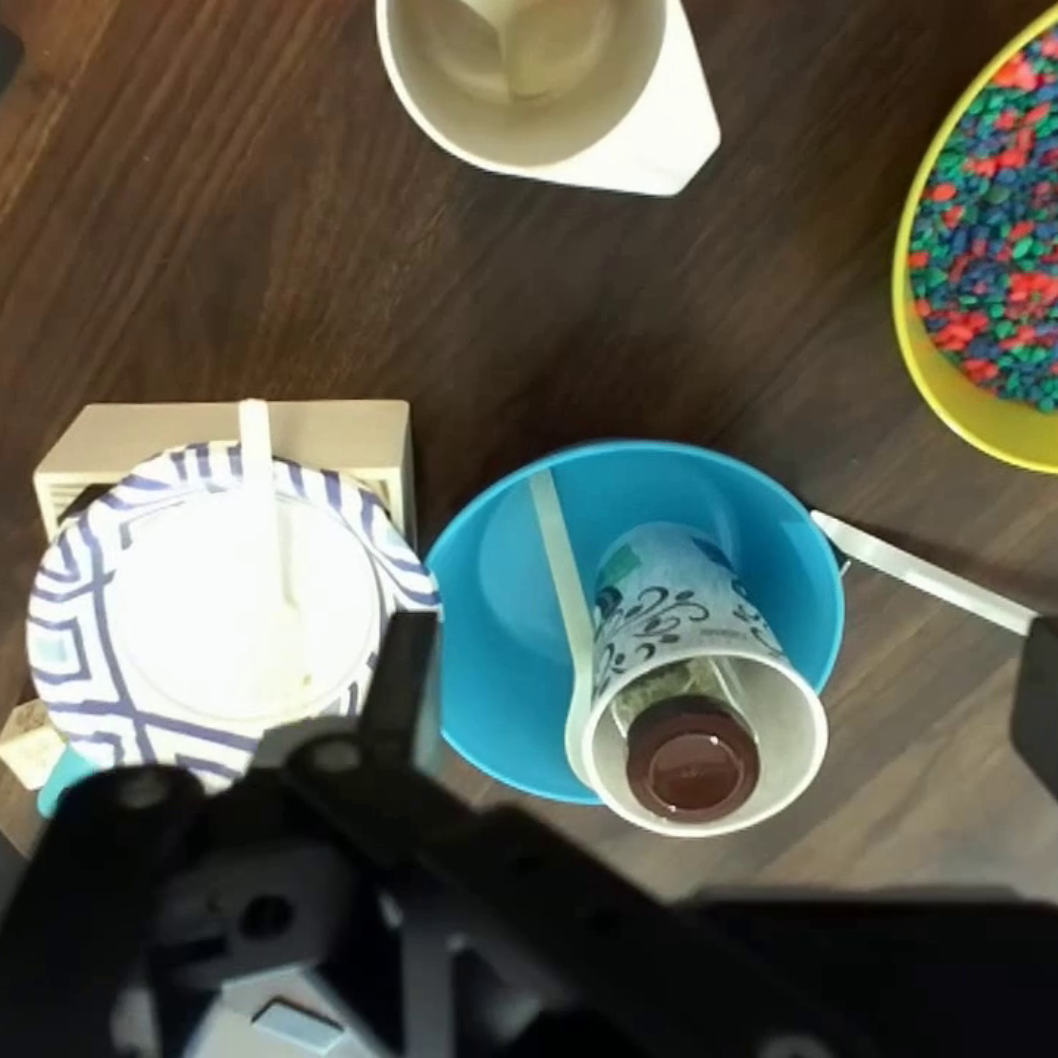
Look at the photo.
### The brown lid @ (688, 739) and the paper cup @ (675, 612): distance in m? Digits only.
0.063

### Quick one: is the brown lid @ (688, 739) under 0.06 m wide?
yes

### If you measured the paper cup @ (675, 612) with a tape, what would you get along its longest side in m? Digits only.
0.119

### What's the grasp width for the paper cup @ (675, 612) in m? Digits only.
0.084

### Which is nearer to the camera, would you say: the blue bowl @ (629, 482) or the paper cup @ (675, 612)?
paper cup

